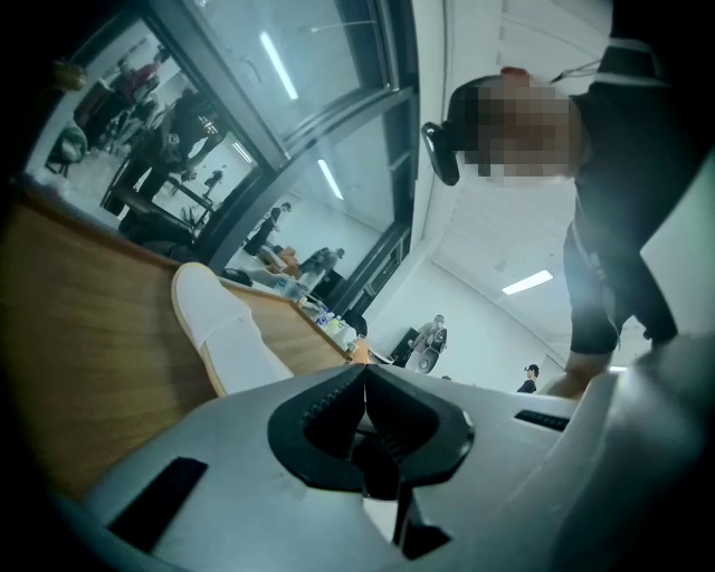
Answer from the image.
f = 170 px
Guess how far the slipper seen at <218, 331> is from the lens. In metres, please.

0.174 m

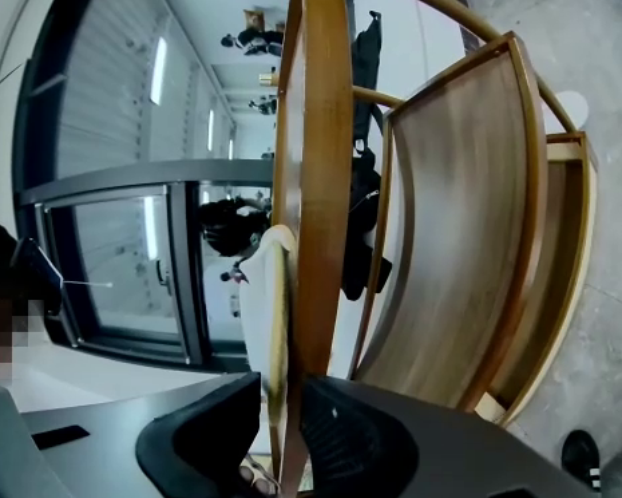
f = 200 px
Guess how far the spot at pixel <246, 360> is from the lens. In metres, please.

0.906 m

